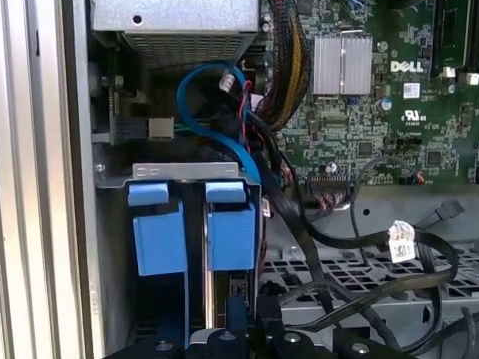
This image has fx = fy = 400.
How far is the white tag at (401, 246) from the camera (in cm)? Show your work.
Real size ~ 2.2 cm
Endpoints: (401, 221), (402, 261)
Size in pixels = sqrt((402 - 401)**2 + (261 - 221)**2) = 40 px
Depth = focal length * real size / size in pixels = 400 * 2.2 / 40 = 22.0 cm
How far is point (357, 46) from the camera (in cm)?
28.6
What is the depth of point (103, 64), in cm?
17.0
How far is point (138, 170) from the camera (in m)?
0.164
